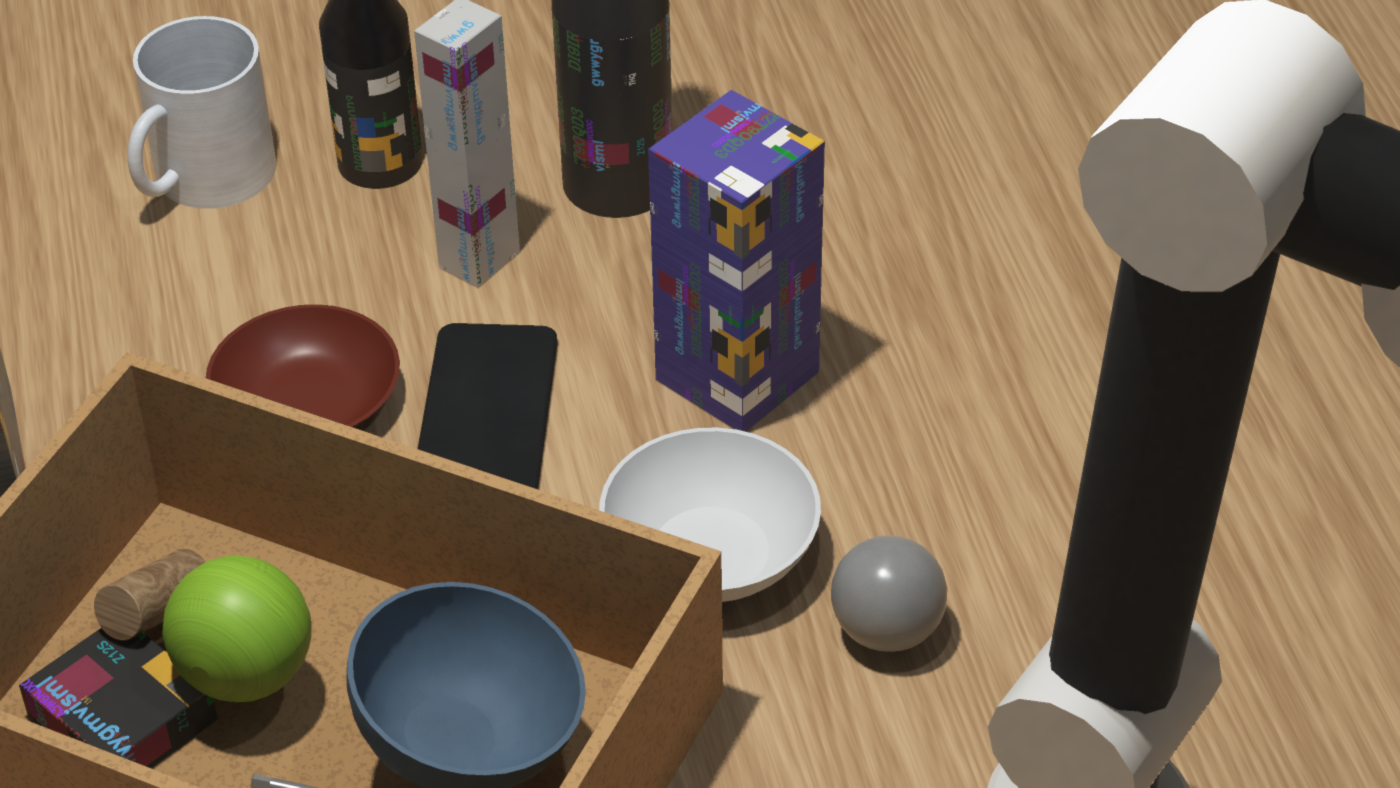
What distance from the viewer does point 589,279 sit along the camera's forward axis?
1.847 m

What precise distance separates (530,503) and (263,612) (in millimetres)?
157

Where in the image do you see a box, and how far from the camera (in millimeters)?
[468,140], 1757 millimeters

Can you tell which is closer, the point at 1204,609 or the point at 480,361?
the point at 1204,609

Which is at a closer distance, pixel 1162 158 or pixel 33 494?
pixel 1162 158

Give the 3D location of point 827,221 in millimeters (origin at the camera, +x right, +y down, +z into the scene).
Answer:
(86, -116, 1885)

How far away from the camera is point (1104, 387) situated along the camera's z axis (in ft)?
4.131

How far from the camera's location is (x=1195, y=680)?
4.663 feet

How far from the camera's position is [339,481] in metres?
1.609

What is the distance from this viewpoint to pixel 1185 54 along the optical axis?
1150 mm

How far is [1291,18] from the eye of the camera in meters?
1.155

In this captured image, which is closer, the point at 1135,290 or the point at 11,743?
the point at 1135,290

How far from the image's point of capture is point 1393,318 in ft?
3.847

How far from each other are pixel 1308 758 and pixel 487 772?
461 mm

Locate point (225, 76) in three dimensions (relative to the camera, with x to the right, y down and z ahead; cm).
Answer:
(-32.5, -21.8, 192.1)

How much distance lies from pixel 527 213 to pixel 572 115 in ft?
0.286

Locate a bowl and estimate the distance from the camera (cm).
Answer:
(311,361), 178.9 cm

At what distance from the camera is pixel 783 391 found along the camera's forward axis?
1757 mm

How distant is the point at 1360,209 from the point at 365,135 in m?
0.896
